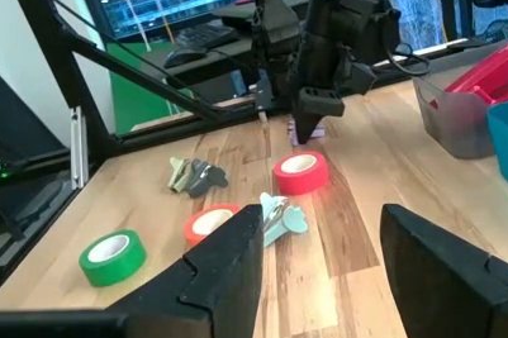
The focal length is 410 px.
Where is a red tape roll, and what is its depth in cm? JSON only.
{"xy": [302, 169], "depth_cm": 49.0}
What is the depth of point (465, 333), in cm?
6.5
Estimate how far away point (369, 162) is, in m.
0.504
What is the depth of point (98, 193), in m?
0.637
